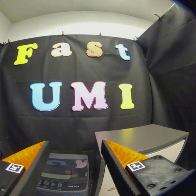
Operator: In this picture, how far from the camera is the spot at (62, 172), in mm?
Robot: 386mm
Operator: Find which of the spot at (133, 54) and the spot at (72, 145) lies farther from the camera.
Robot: the spot at (133, 54)
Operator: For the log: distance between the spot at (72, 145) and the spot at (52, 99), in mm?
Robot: 534mm
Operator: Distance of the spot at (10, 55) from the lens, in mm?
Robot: 857mm
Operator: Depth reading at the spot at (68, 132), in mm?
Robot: 901mm
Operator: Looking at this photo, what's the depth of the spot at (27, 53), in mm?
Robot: 929mm
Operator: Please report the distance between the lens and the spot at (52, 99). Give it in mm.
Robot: 916mm
